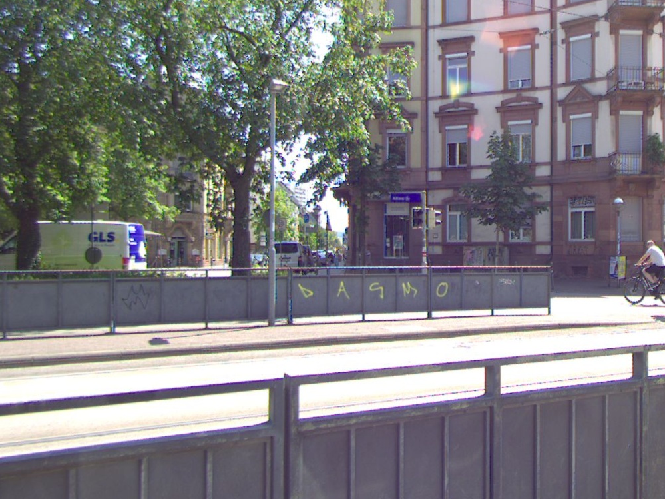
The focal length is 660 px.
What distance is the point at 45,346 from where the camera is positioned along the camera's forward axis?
9200 mm

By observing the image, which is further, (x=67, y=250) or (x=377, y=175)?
(x=377, y=175)

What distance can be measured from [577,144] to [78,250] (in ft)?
70.7

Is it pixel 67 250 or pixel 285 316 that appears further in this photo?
pixel 67 250

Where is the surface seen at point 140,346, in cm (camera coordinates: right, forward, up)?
(-251, 937, -125)

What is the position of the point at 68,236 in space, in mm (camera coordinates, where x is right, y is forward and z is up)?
(-9485, 25981, 454)

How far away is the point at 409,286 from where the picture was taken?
12841 mm

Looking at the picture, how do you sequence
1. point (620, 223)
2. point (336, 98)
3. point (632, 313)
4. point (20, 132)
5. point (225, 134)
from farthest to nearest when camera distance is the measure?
1. point (620, 223)
2. point (225, 134)
3. point (20, 132)
4. point (336, 98)
5. point (632, 313)

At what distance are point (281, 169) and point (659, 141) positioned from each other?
56.9ft

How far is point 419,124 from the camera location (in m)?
33.9

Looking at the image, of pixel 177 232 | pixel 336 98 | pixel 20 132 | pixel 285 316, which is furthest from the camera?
pixel 177 232

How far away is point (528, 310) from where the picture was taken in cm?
1338

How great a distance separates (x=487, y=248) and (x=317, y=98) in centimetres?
1519

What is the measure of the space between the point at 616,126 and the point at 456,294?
64.2ft

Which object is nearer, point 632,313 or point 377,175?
point 632,313

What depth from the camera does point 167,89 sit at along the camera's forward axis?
20.1 metres

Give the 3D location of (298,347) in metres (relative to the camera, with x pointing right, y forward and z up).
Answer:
(-0.46, 9.78, -1.37)

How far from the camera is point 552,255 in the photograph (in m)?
30.3

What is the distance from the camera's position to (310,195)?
31.4 meters

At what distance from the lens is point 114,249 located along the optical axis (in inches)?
1016

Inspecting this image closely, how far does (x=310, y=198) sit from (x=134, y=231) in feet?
28.0

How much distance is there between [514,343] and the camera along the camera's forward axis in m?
9.59

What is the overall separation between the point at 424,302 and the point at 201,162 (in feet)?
36.7
